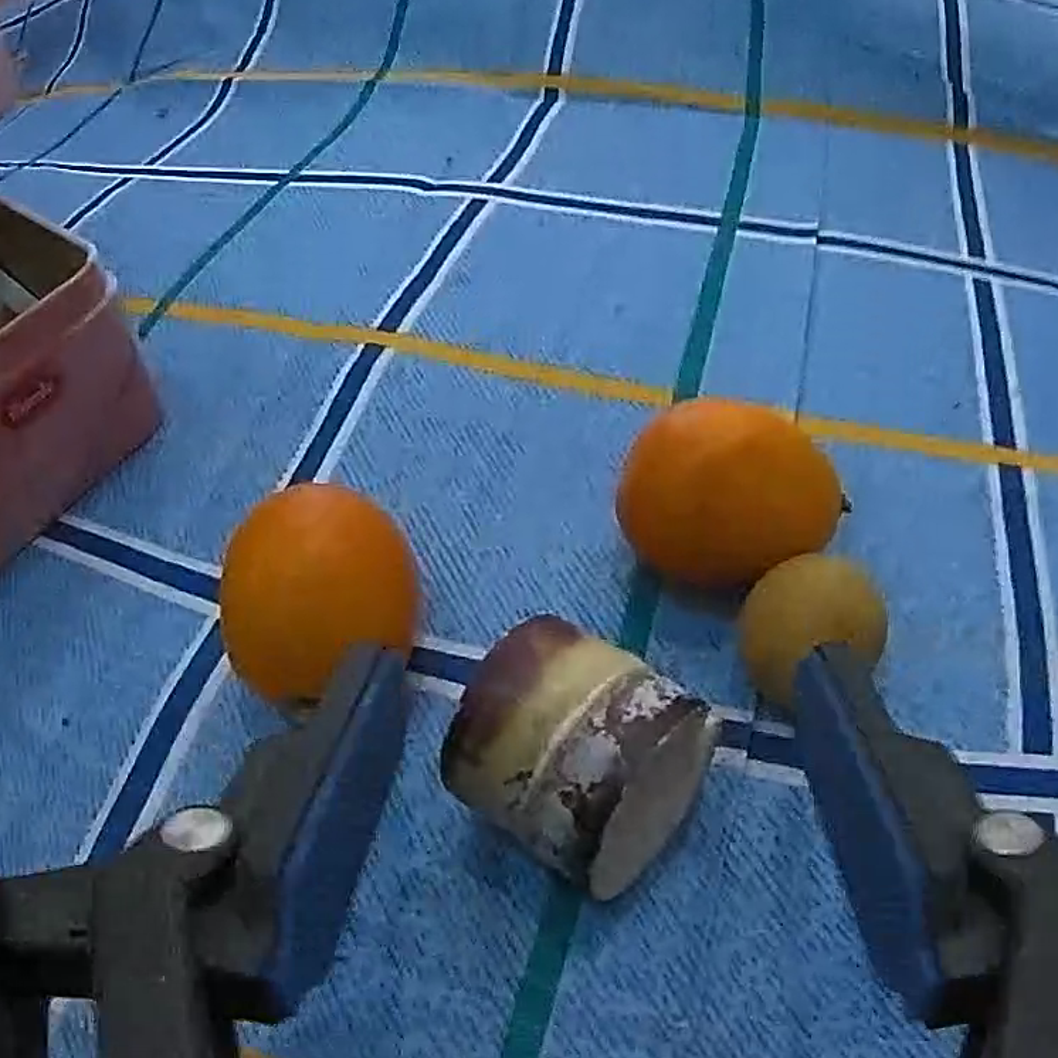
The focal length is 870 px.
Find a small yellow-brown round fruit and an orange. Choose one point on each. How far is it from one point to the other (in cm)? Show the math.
Small yellow-brown round fruit: at (816, 600), depth: about 13.7 cm
Orange: at (319, 575), depth: about 13.1 cm
Difference in the image plane: about 7.9 cm
Depth difference = 13.7 - 13.1 = 0.6 cm
Distance = sqrt(difference in the image plane^2 + depth difference^2) = sqrt(7.9^2 + 0.6^2) = 7.9 cm
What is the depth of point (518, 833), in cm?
11.2
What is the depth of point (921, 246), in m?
0.242
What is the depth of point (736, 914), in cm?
11.7
